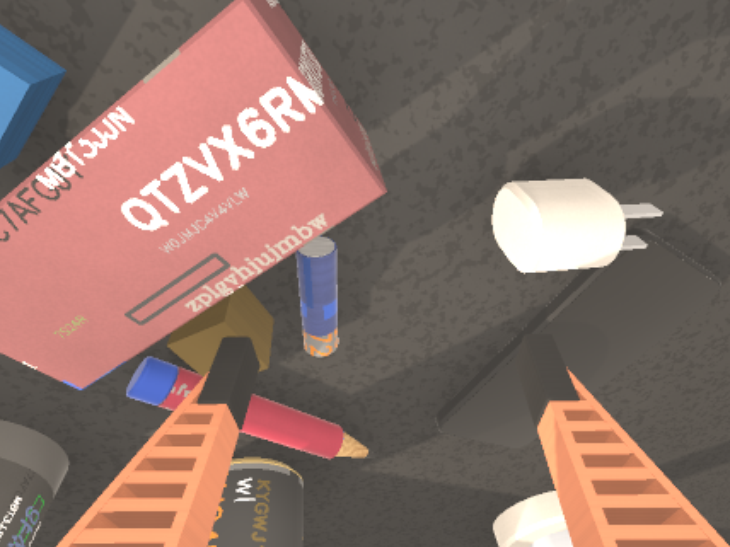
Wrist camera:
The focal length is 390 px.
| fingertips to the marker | 0.09 m |
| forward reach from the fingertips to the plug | 0.02 m |
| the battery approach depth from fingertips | 0.02 m |
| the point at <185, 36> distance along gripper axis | 0.04 m |
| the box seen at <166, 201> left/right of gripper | left |
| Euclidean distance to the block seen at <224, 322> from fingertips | 0.05 m |
